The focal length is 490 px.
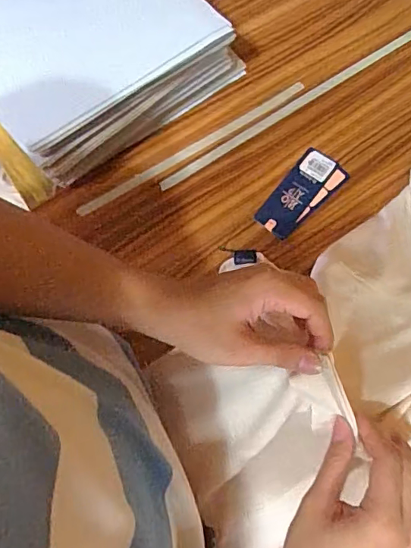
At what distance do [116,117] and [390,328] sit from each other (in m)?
0.37

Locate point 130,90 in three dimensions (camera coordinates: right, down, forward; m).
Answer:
(-0.077, -0.198, 0.526)

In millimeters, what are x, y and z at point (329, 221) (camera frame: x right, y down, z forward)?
(144, -62, 542)

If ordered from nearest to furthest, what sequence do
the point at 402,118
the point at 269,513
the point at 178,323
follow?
the point at 178,323 < the point at 269,513 < the point at 402,118

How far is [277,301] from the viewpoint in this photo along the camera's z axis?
0.36m

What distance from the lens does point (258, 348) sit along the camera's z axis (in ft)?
1.19

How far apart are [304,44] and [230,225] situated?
0.28 m

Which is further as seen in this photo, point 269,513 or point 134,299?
point 269,513

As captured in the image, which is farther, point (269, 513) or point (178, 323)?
point (269, 513)

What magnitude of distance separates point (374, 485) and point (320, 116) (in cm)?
42.3

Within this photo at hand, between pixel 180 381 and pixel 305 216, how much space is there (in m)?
0.23

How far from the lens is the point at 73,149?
0.54 meters

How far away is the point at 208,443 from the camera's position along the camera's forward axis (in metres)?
0.48

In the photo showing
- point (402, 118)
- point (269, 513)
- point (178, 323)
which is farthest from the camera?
point (402, 118)

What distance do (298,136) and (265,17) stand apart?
0.19 meters

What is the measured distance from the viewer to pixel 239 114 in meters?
0.60

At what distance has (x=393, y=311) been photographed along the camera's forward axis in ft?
1.59

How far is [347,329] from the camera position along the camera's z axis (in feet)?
1.53

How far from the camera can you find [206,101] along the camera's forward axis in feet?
1.99

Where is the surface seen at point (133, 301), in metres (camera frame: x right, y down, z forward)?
(-0.051, 0.018, 0.385)

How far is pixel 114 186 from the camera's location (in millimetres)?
600

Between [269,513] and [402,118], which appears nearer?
[269,513]

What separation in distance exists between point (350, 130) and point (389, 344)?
0.879ft
